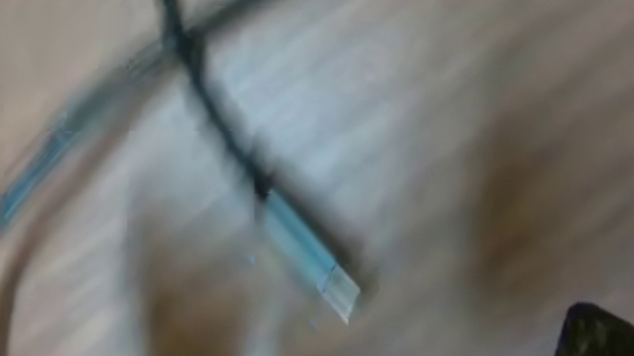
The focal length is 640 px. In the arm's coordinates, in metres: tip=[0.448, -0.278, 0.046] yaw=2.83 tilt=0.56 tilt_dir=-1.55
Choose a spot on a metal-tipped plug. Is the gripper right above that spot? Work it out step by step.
Metal-tipped plug: at (314, 251)
Where the gripper would land: (292, 281)
Error right in the picture ≈ 0.004 m
Error up in the picture ≈ 0.007 m
Picture right, in the arm's axes = (cos(yaw), sin(yaw)) = (cos(2.83), sin(2.83)) = (-0.952, 0.307)
Picture up, in the arm's axes = (-sin(yaw), cos(yaw)) = (-0.307, -0.952)
Move = error right × picture right + error up × picture up = 0.004 × (-0.952, 0.307) + 0.007 × (-0.307, -0.952) = (-0.006, -0.005) m
New position = tip + move = (0.448, -0.278) + (-0.006, -0.005) = (0.442, -0.283) m
Distance to move = √((-0.006)² + (-0.005)²) = 0.008 m
Lined up (within 0.02 m)? 0.008 < 0.02, so yes
